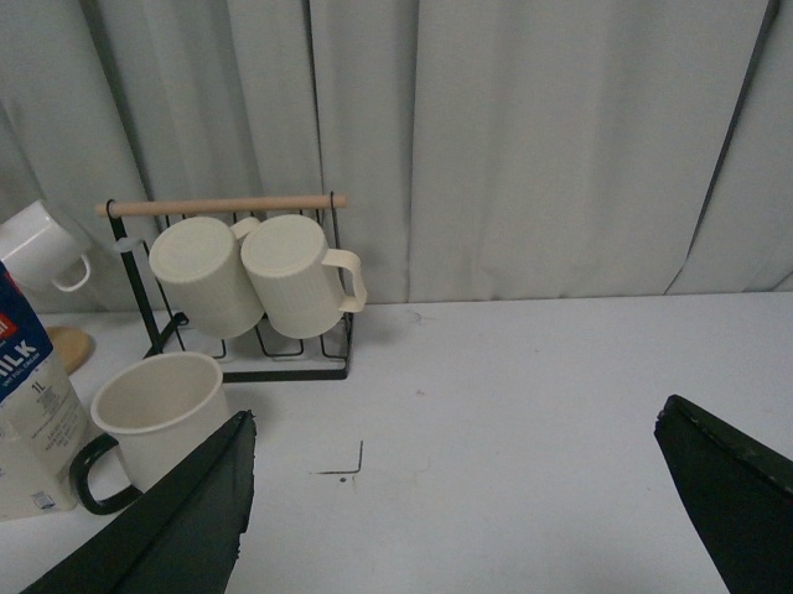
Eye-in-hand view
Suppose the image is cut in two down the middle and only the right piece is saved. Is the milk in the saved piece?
no
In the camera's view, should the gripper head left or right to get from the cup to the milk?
left
